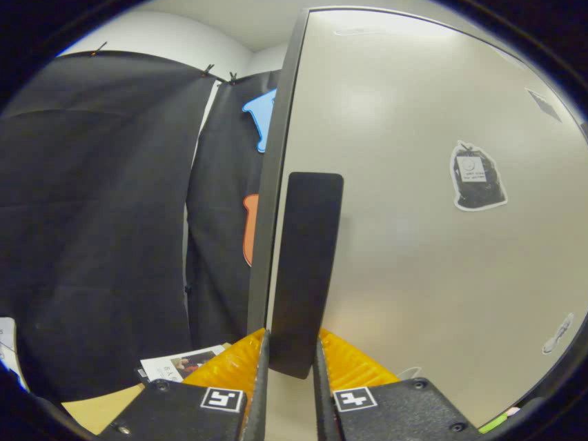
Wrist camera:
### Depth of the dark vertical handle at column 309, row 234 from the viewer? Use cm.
11.8 centimetres.

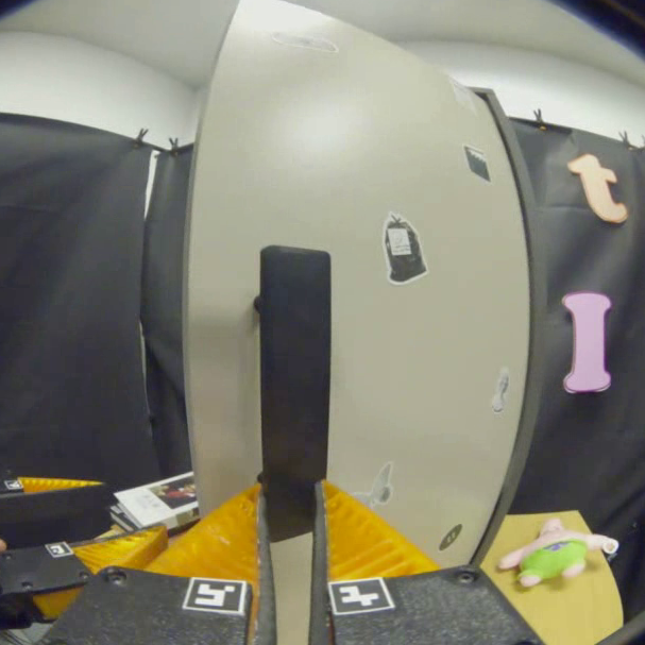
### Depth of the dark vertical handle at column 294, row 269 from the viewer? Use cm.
11.4 centimetres.

